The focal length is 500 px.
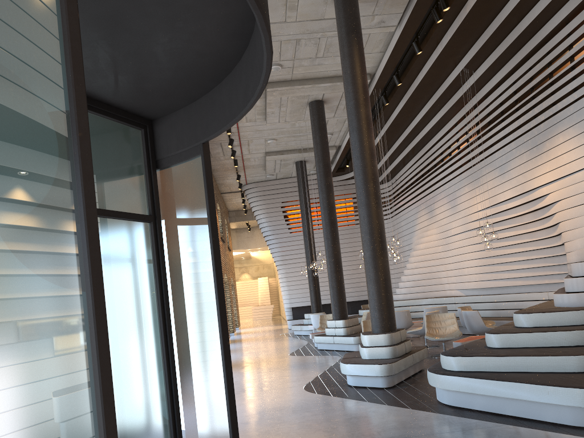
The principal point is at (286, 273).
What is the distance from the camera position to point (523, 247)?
34.7 ft

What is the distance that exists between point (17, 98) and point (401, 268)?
18215mm

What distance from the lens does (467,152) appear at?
39.2 ft

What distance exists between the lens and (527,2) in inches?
311

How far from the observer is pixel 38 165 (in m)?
0.93

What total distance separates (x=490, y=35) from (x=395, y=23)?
1.68 meters

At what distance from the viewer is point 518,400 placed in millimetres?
4839

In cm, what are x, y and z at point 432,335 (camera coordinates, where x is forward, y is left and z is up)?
(942, -274, -117)

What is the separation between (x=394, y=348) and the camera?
7.23m

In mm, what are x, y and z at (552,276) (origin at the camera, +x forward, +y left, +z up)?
(10260, -5431, -71)

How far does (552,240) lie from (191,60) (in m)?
8.93

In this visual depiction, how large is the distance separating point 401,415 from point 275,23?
21.9 ft

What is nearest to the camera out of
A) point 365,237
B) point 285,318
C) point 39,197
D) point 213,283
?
point 39,197

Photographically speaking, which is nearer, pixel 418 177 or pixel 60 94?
pixel 60 94

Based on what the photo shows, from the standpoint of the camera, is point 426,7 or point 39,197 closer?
point 39,197

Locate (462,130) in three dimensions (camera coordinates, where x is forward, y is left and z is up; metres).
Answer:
(12.28, -4.30, 3.48)

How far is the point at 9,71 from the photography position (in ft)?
2.99

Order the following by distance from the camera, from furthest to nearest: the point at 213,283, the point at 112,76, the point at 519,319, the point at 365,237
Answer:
the point at 365,237, the point at 519,319, the point at 213,283, the point at 112,76

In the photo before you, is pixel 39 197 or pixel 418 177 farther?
pixel 418 177

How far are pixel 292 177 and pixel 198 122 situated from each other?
57.0ft

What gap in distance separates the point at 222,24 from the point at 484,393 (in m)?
4.28

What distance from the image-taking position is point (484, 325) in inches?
371

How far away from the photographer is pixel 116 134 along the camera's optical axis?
10.6 ft
